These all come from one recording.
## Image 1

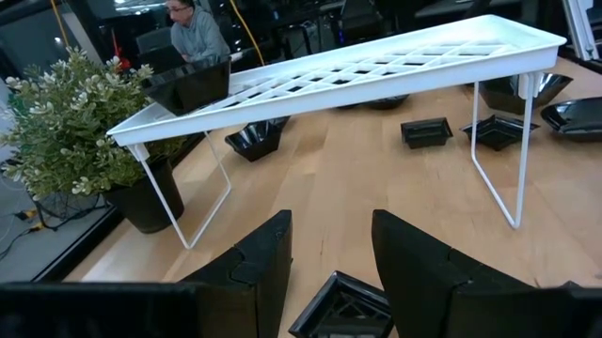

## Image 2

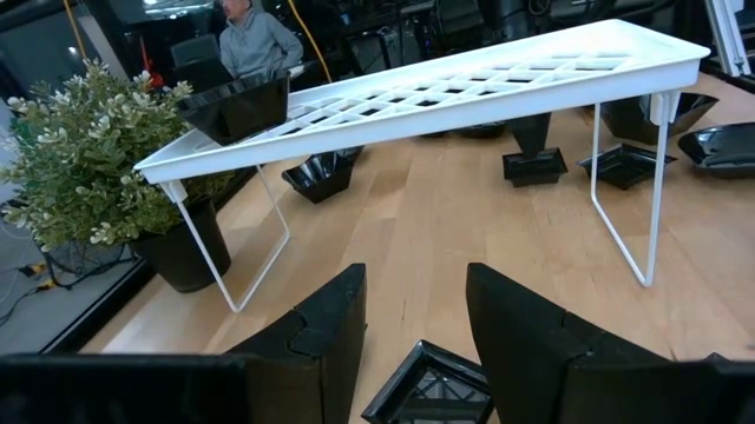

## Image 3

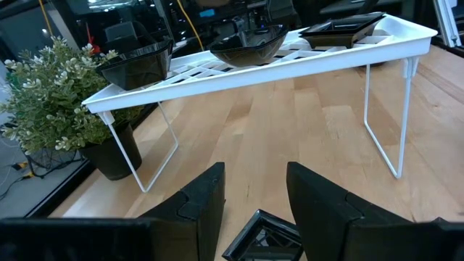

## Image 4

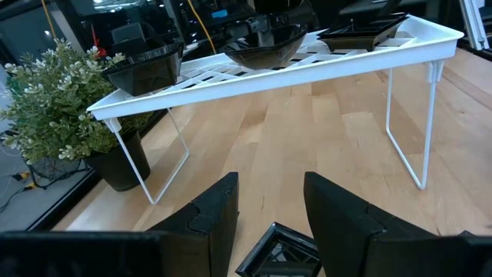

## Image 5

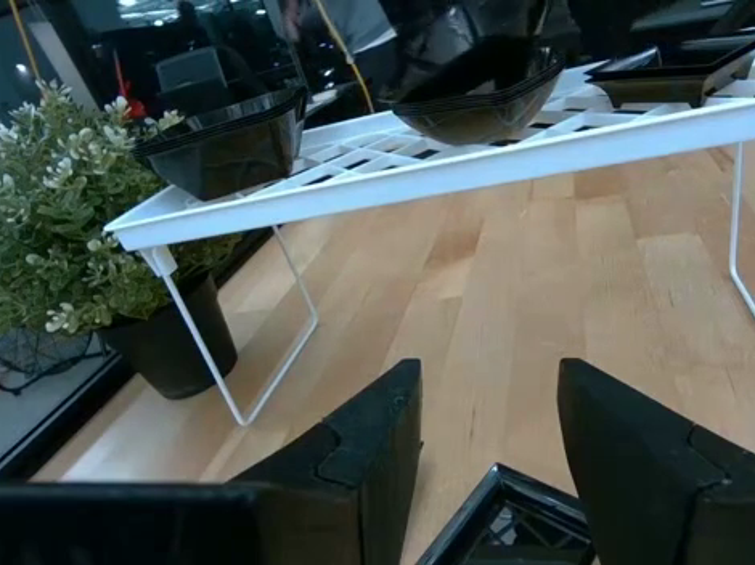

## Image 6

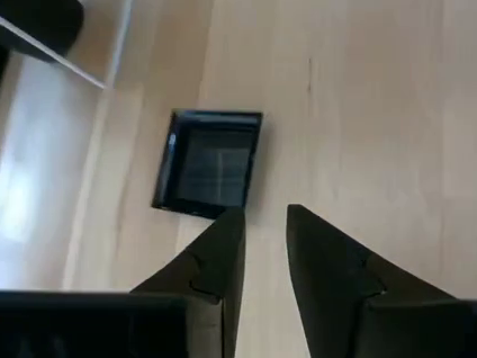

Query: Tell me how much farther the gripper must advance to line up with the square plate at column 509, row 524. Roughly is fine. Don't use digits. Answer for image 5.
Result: nine centimetres
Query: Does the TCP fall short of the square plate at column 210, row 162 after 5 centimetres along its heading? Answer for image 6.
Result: yes
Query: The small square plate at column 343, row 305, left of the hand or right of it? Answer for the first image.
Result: right
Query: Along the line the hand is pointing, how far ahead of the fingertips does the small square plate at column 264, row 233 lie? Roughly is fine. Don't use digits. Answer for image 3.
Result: nine centimetres
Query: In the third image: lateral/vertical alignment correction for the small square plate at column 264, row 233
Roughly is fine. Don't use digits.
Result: two centimetres right, twelve centimetres down
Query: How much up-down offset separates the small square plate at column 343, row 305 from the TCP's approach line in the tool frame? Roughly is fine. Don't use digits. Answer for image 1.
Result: twelve centimetres down
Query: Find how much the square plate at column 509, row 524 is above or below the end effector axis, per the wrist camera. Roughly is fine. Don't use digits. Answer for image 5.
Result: twelve centimetres down
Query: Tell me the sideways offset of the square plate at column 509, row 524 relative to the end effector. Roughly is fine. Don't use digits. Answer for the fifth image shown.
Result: two centimetres right
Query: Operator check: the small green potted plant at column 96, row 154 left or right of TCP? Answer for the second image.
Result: left
